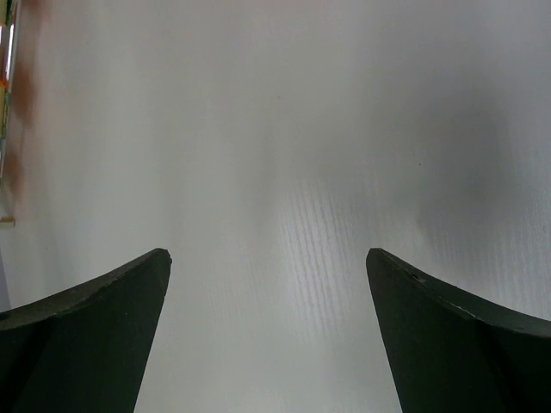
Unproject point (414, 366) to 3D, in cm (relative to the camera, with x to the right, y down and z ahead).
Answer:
(4.1, 4.6, 9.9)

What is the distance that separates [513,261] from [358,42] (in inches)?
5.54

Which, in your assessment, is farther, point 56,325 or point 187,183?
point 187,183

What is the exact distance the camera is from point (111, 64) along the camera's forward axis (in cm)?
34.3

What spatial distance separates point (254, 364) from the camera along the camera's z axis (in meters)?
0.272

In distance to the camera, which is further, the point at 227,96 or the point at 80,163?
the point at 80,163

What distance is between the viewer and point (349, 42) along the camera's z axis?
0.194 m

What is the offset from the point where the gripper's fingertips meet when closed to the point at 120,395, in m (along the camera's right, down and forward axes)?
(-0.045, 0.038, -0.045)

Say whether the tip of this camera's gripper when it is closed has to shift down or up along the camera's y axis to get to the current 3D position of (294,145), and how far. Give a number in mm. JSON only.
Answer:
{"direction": "up", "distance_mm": 62}

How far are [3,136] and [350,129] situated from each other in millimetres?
490

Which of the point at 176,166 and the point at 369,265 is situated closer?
the point at 369,265

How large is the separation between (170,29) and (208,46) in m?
0.052

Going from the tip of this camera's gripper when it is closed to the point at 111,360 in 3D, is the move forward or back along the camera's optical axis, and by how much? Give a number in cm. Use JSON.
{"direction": "back", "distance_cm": 5.0}

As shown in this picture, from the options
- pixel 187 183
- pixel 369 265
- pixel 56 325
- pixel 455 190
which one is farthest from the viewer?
pixel 187 183

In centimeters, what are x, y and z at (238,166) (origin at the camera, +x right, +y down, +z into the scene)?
(-2.8, -3.3, 25.6)

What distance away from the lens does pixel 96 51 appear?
35.6 centimetres

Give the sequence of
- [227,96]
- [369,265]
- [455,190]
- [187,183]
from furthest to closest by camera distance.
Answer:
[187,183]
[227,96]
[455,190]
[369,265]

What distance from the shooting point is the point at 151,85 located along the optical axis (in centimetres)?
30.8

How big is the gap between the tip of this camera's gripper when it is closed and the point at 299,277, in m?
0.093

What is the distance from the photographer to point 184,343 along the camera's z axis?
0.324 metres

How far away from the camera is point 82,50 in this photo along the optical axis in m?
0.374

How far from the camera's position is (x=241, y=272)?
0.268 metres

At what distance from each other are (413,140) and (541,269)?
0.085m

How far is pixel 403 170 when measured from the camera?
0.608 ft

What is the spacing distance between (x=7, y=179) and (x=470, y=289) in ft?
2.279

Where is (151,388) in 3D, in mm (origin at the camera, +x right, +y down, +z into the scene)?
(-139, 200, 373)

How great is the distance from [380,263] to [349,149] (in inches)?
3.59
